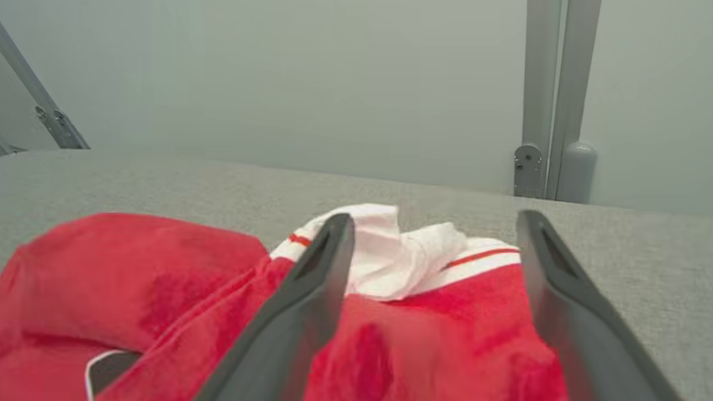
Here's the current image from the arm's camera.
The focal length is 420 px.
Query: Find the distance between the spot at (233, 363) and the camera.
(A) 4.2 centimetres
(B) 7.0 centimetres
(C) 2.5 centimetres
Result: B
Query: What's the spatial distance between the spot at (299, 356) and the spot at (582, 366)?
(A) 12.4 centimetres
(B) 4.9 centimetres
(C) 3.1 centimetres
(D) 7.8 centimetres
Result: B
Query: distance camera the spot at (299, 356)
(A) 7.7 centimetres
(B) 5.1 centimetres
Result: A
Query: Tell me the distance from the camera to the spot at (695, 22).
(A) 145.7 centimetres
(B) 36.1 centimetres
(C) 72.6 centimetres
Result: B
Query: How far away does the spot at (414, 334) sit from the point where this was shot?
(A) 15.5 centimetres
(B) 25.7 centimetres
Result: A
